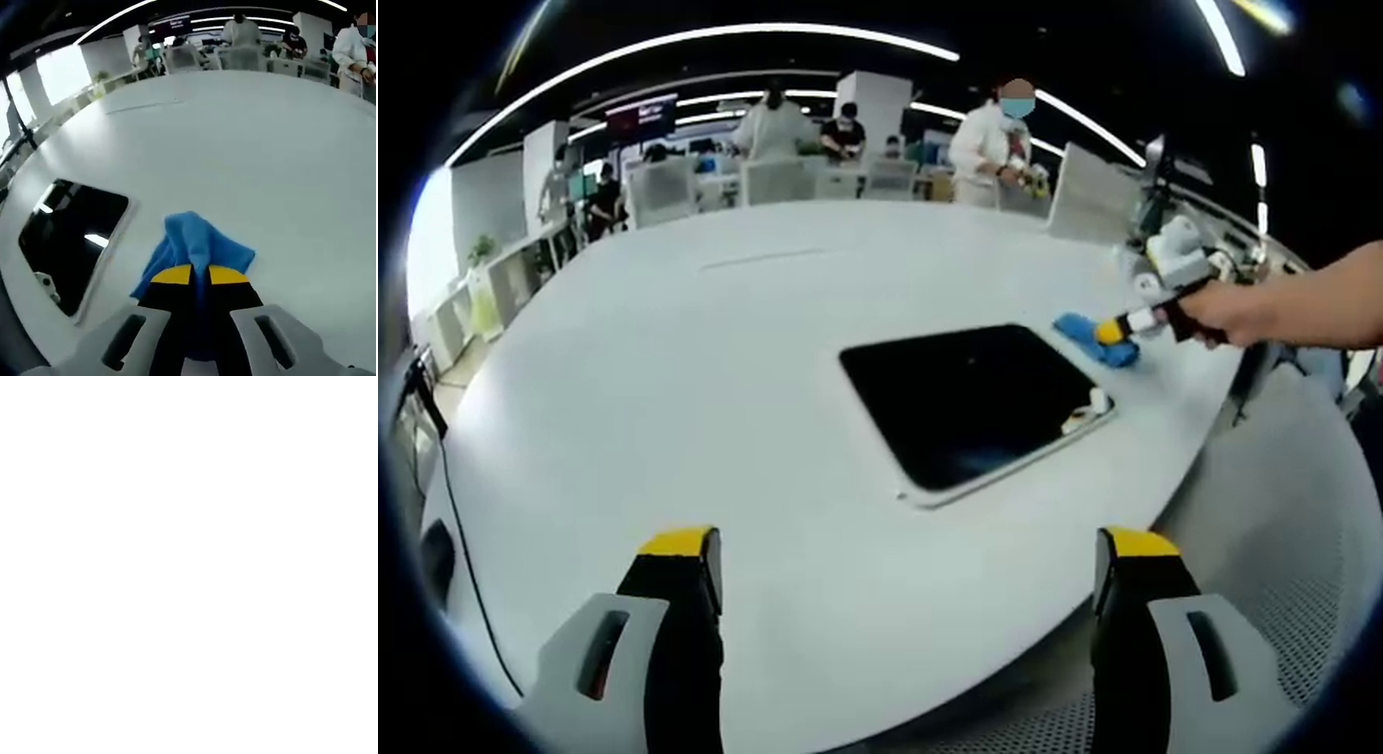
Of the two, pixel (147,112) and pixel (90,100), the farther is pixel (90,100).
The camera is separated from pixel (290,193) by 0.16 meters.
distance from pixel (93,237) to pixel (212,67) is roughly 2.40 meters
